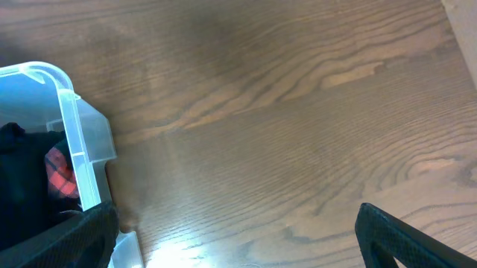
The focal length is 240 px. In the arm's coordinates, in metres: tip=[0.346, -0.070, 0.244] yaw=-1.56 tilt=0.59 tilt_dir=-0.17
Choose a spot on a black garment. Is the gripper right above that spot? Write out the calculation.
Black garment: pixel (25, 147)
Where the gripper would land: (214, 184)
Error right in the image ≈ -0.196 m
Error up in the image ≈ 0.040 m
Image right, in the arm's axes = (cos(yaw), sin(yaw)) = (cos(-1.56), sin(-1.56)) = (0.011, -1.000)
Image up, in the arm's axes = (-sin(yaw), cos(yaw)) = (1.000, 0.011)
Move = error right · image right + error up · image up = -0.196 · (0.011, -1.000) + 0.040 · (1.000, 0.011) = (0.038, 0.196) m
New position = tip + move = (0.346, -0.070) + (0.038, 0.196) = (0.384, 0.126) m
Length of the move = √(0.038² + 0.196²) = 0.200 m
Lined up (within 0.02 m)? 0.200 ≥ 0.02, so no
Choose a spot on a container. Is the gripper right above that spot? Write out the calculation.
Container: pixel (42, 104)
Where the gripper would land: (214, 184)
Error right in the image ≈ -0.199 m
Error up in the image ≈ 0.091 m
Image right, in the arm's axes = (cos(yaw), sin(yaw)) = (cos(-1.56), sin(-1.56)) = (0.011, -1.000)
Image up, in the arm's axes = (-sin(yaw), cos(yaw)) = (1.000, 0.011)
Move = error right · image right + error up · image up = -0.199 · (0.011, -1.000) + 0.091 · (1.000, 0.011) = (0.089, 0.200) m
New position = tip + move = (0.346, -0.070) + (0.089, 0.200) = (0.435, 0.130) m
Length of the move = √(0.089² + 0.200²) = 0.219 m
Lined up (within 0.02 m)? 0.219 ≥ 0.02, so no
